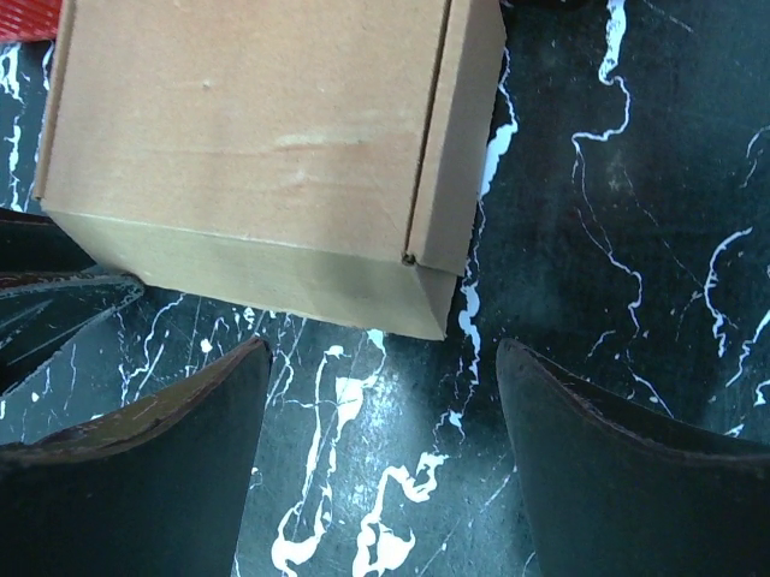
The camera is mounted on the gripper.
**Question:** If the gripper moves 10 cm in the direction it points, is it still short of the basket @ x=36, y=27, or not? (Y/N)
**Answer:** Y.

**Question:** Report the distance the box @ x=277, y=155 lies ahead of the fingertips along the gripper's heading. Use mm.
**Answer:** Close to 50 mm.

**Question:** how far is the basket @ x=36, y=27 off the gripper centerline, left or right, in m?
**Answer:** Best guess: 0.19 m to the left.

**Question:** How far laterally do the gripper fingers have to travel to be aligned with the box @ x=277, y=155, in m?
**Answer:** Approximately 0.03 m to the left.

